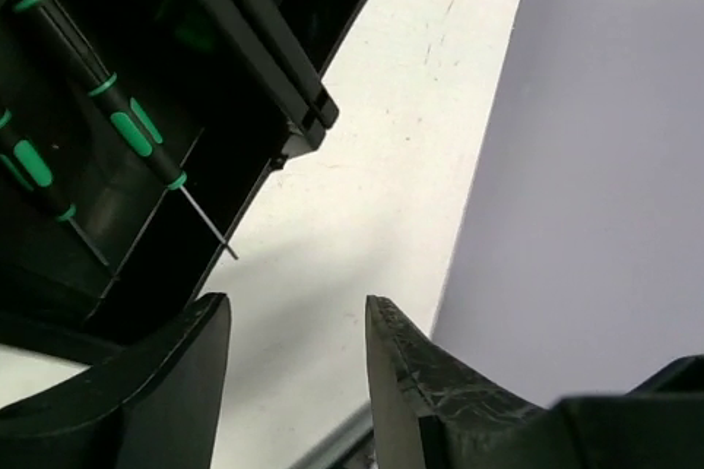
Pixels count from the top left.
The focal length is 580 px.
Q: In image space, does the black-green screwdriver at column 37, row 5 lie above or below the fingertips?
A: Above
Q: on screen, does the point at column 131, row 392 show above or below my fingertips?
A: Below
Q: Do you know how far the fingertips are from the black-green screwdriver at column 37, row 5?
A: About 133 mm
